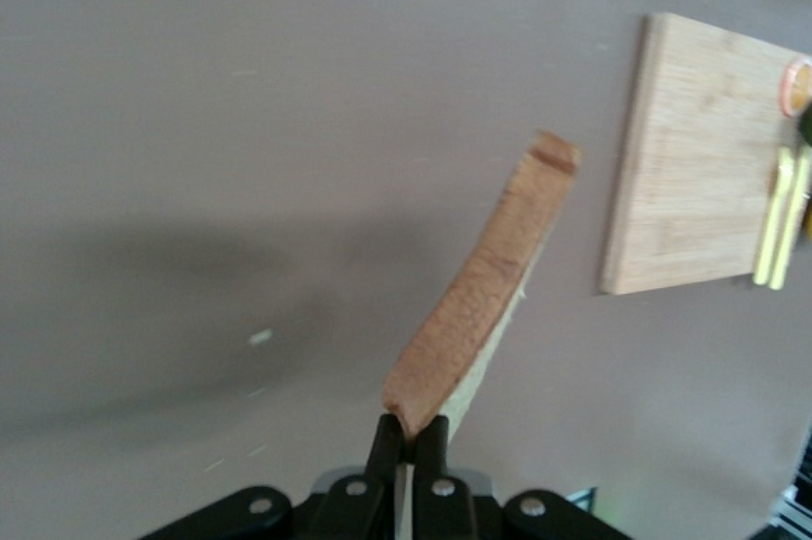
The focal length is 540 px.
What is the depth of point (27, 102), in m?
0.235
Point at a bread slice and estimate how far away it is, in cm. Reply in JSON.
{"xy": [434, 381], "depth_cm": 15.2}
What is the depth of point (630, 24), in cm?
42.4
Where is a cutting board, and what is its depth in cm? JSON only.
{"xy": [707, 122], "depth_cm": 48.9}
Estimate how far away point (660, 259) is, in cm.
50.4
